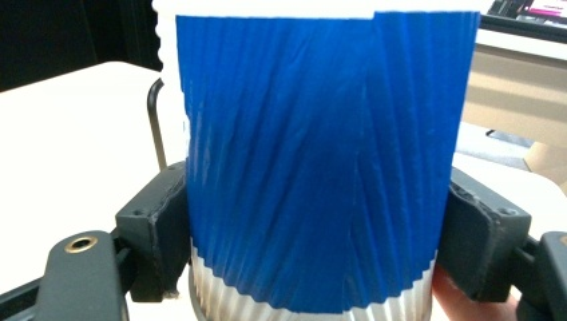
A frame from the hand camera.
Q1. Which is nearest the camera out of the spot at <43, 213> and the blue cup @ <314, 166>?
A1. The blue cup @ <314, 166>.

Q2. Which is further into the scene, the spot at <359, 60> or the spot at <66, 173>?
A2. The spot at <66, 173>.

Q3. Determine the distance from the spot at <459, 64> to the blue cup @ <314, 166>. Use mm. A rough figure will do.
A3. ~31 millimetres.

Q4. From where this photo was taken, how far away is the spot at <459, 64> (mm)? A rough figure will do.
A4. ~49 millimetres.

Q5. Say how far the spot at <559, 71> is from the spot at <359, 60>. Use mm. A rough figure will do.
A5. ~1650 millimetres.

Q6. Has the spot at <377, 305> got more than 90 millimetres of space between it and the camera? True or false?
A6. False.

Q7. Camera-to-spot at <518, 126> range (mm)? A rough figure will do.
A7. ~1345 millimetres.

Q8. In this picture, how far from the camera is the spot at <559, 71> (mm)? A rough figure will do.
A8. ~1192 millimetres.

